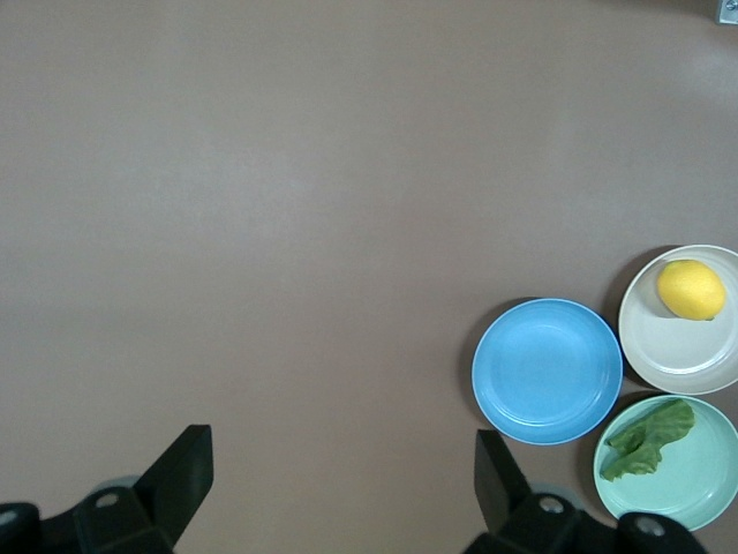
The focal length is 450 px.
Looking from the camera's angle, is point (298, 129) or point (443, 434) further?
point (443, 434)

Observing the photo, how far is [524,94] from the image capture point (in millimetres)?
576

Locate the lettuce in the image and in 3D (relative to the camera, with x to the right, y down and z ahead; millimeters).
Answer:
[652,439], at (378, 213, 600)

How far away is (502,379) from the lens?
60.5 cm

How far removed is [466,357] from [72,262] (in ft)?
1.814

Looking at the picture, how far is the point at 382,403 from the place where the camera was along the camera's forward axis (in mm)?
619

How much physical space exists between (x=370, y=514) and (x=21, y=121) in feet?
2.343

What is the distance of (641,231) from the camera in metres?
0.592

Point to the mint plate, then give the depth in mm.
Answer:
[693,489], 619 mm

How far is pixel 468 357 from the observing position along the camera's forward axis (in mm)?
611

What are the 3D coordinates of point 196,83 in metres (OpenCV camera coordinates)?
(-0.229, -0.258, 0.579)

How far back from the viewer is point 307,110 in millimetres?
581

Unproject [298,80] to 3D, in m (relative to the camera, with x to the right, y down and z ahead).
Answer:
(-0.097, -0.261, 0.577)

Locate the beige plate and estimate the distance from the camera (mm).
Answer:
(680, 351), 599 mm

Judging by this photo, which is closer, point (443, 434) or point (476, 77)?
point (476, 77)

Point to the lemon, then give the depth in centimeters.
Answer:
(691, 289), 53.3 centimeters

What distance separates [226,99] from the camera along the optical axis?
0.580m

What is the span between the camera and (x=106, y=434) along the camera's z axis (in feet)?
2.060

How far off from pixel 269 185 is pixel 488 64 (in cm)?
32.5

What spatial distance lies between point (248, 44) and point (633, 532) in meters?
0.637
